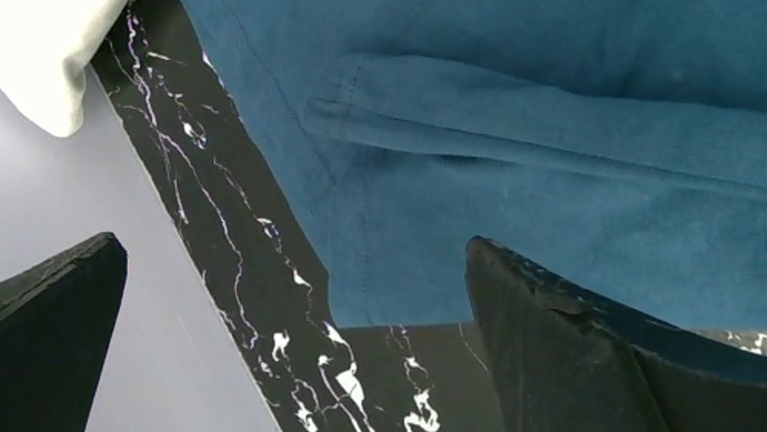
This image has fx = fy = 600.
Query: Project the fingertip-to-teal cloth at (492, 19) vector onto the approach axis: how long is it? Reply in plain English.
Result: The axial distance from the jaws to the teal cloth is 4.0in.
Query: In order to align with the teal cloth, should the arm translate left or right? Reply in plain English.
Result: From the hand's current position, the teal cloth is to the right.
